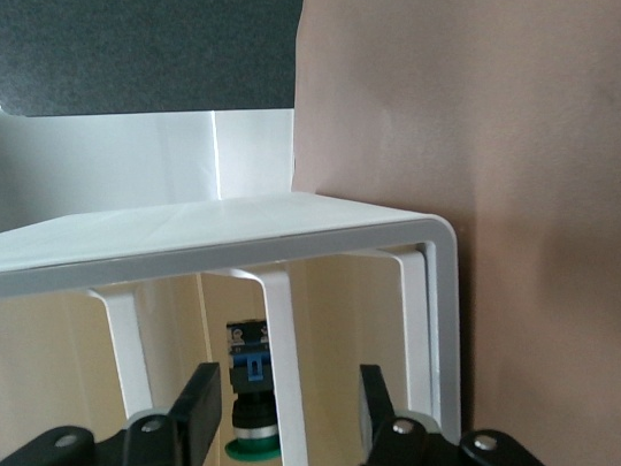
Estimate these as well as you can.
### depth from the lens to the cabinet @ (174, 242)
approx. 7.9in

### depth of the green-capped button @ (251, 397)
approx. 10.2in

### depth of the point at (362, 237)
approx. 7.9in

